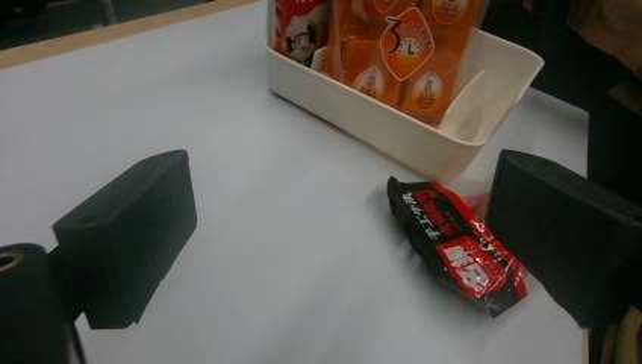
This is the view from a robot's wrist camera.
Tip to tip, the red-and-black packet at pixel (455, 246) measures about 0.119 m.
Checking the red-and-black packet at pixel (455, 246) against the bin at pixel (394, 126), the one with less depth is the red-and-black packet.
